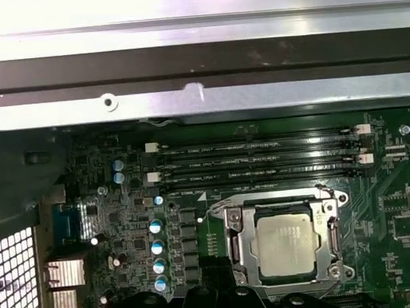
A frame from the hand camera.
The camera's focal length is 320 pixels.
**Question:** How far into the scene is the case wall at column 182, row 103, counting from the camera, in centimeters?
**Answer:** about 8.4 centimeters

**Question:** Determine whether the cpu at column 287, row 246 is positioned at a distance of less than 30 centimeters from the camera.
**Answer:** yes

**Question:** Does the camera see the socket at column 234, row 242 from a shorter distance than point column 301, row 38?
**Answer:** no

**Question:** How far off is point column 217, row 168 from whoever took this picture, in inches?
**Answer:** about 9.1 inches

